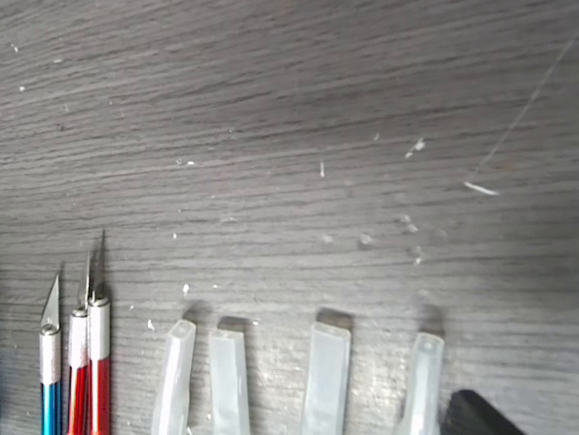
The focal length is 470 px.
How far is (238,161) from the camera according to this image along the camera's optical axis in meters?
0.147

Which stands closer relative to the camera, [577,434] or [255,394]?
[577,434]

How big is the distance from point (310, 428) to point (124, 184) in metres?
0.096

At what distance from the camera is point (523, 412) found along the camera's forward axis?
0.453 feet

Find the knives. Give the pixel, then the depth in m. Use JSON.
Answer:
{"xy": [99, 413], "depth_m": 0.187}

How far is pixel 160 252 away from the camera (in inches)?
6.52

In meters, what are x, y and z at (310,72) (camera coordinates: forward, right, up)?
(0.133, 0.005, 0.039)

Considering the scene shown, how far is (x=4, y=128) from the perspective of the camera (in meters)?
0.176

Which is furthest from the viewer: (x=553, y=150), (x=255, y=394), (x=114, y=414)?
(x=114, y=414)

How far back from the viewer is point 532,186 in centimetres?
12.4

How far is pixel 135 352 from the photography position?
18.1 cm

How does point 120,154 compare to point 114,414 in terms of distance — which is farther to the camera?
point 114,414

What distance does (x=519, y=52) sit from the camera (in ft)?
0.382

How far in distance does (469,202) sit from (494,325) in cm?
3.1

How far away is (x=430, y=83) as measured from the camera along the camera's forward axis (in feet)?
0.407

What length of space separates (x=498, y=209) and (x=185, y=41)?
3.97 inches

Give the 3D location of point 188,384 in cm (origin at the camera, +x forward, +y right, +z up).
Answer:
(17.4, -3.8, -5.5)

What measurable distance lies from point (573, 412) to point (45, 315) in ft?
0.597
